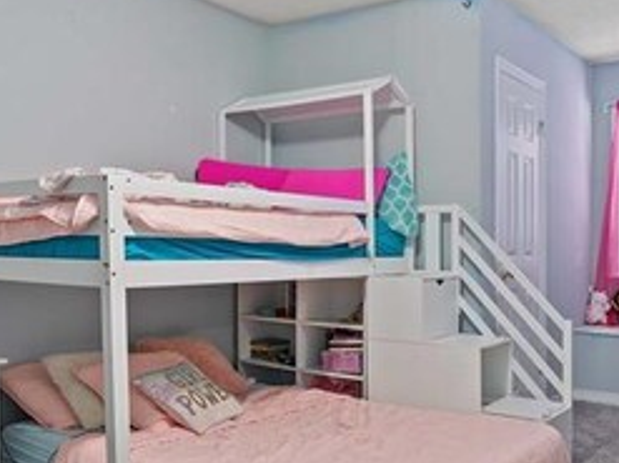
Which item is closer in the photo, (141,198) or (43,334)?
(141,198)

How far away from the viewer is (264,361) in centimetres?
438

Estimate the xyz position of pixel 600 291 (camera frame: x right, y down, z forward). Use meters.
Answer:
(2.25, 0.47, 5.61)

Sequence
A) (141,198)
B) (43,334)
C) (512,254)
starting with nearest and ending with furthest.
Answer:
(141,198) → (43,334) → (512,254)

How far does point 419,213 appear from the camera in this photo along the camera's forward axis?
4.09 metres

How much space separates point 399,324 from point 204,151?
5.28ft

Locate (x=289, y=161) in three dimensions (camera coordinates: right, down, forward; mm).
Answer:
(-117, -447, 4832)

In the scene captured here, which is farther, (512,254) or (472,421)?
(512,254)

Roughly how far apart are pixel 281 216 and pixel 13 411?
154 cm

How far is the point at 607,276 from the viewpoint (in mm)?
5597

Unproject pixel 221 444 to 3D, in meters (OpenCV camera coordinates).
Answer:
(-0.33, 0.83, 2.89)

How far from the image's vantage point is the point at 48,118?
142 inches

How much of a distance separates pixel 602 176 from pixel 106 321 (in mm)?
4350

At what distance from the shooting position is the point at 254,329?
4527 mm

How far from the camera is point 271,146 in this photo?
16.0ft

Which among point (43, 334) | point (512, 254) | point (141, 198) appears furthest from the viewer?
point (512, 254)

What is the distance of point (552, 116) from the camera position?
16.4ft

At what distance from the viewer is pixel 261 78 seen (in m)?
4.87

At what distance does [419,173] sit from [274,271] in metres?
1.44

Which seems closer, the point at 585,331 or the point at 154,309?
the point at 154,309

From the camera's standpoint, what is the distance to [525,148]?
4643 mm

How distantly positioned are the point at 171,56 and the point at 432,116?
1506mm

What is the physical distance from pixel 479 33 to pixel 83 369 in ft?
8.81
